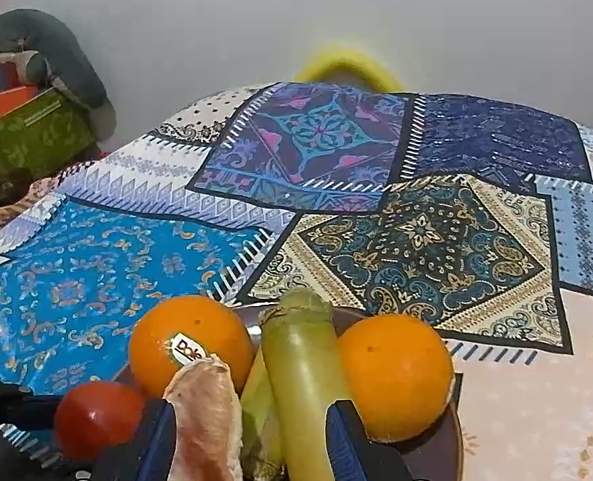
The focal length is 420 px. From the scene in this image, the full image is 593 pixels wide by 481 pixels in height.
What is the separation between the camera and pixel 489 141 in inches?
15.68

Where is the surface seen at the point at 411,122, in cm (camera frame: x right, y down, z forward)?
(14.1, -14.6, 48.2)

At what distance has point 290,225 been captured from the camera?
14.83 inches

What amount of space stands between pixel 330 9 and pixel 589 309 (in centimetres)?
110.4

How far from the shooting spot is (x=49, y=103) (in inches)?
50.59

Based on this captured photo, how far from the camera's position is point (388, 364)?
0.568 feet

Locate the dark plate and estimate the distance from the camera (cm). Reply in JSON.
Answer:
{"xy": [451, 437], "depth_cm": 17.1}

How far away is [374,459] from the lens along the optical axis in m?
0.084

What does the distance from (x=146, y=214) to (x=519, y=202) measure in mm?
360

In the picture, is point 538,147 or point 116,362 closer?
point 116,362

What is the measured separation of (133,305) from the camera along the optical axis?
0.281 meters

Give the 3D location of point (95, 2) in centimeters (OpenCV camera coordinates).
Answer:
(-67.1, -89.5, 119.4)

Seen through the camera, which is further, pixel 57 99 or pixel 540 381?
pixel 57 99

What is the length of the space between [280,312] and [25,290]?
0.823 feet

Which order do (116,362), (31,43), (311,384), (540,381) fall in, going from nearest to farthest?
1. (311,384)
2. (540,381)
3. (116,362)
4. (31,43)

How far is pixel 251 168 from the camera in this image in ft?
1.430

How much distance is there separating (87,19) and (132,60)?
0.829 feet

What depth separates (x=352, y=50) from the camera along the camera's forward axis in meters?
1.144
